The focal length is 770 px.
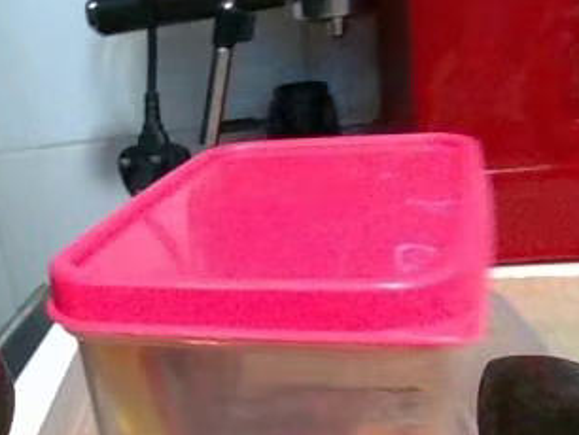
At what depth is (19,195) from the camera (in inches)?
24.29

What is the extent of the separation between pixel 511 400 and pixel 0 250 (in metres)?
0.601

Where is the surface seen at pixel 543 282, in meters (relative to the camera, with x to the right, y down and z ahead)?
(0.128, 0.035, 0.409)

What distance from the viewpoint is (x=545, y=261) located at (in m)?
0.433

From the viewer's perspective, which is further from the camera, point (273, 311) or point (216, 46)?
point (216, 46)

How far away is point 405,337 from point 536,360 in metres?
0.022

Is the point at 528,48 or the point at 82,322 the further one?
the point at 528,48

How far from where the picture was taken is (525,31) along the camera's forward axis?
1.288 ft

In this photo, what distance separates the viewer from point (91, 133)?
601mm

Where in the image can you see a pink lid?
(273, 256)

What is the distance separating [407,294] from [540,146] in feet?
1.044

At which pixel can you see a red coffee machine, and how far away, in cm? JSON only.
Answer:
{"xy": [462, 17], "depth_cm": 38.8}

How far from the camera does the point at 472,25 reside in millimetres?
389

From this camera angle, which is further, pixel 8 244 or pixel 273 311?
pixel 8 244

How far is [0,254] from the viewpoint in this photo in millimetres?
633

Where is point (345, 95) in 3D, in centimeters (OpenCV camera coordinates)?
(3.7, -8.4, 56.1)

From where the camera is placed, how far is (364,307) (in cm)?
11.7

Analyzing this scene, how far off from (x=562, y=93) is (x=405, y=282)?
32.1cm

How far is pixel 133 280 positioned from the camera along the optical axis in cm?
12.7
